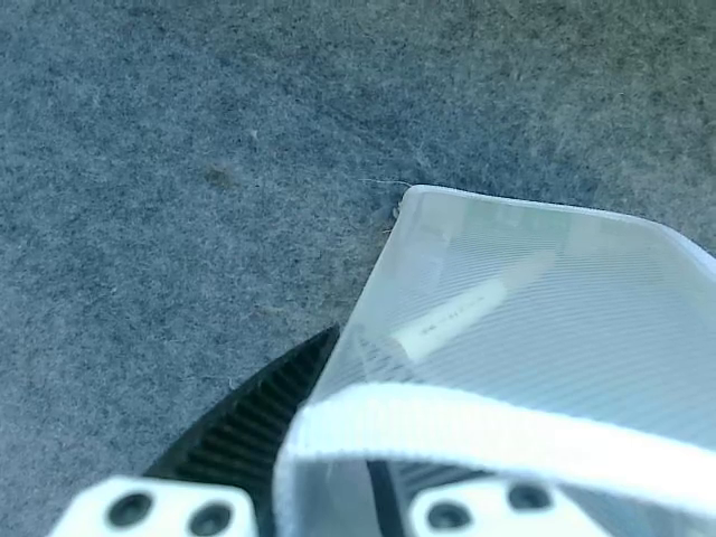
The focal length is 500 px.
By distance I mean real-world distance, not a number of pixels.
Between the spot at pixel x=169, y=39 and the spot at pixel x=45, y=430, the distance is 195 mm.
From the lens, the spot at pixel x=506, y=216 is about 241 mm away.
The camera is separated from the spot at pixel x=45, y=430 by 244 mm.
